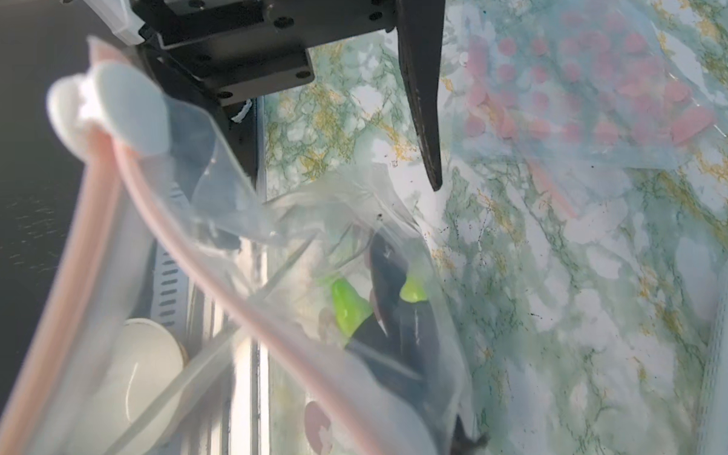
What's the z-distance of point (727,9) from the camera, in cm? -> 47.0 centimetres
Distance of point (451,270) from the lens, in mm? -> 433 millimetres
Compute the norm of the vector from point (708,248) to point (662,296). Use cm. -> 7.6 centimetres
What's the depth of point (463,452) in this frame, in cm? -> 8.0 centimetres
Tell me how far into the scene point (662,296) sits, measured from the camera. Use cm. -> 38.3 centimetres
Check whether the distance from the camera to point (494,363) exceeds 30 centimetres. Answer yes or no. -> yes
